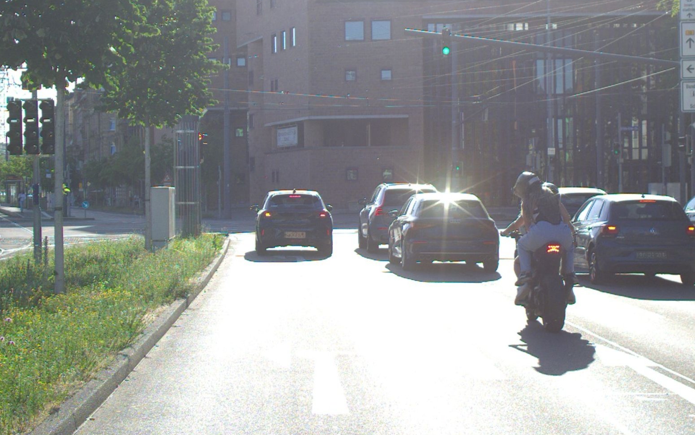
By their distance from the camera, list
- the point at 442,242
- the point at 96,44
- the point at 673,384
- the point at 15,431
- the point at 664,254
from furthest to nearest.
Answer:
1. the point at 442,242
2. the point at 664,254
3. the point at 96,44
4. the point at 673,384
5. the point at 15,431

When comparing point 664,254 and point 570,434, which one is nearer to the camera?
point 570,434

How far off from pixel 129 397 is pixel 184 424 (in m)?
1.32

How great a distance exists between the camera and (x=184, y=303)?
1835 cm

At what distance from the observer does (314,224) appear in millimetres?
33898

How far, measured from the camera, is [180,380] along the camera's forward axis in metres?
12.1

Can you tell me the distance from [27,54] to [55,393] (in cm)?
789

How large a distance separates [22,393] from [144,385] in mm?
2026

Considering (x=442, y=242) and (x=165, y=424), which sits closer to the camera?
(x=165, y=424)

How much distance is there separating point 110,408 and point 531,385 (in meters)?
3.47

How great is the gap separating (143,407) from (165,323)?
5.18 m

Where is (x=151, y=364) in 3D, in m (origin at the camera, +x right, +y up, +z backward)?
(-1.65, -1.23, -12.89)

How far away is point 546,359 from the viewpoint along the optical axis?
45.8ft

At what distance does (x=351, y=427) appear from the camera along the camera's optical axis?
32.3 ft

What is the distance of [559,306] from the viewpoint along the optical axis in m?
15.9

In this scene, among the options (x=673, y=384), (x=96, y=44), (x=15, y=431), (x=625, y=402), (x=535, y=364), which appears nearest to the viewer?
(x=15, y=431)

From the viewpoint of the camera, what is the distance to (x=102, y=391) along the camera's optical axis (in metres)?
10.6

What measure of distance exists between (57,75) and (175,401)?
7.26m

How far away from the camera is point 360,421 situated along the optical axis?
32.9 ft

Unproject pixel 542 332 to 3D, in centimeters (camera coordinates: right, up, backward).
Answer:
(207, -122, -1633)

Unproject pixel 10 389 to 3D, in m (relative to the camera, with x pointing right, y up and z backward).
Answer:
(-2.16, -1.09, -9.79)

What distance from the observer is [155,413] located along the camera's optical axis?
10.3 metres
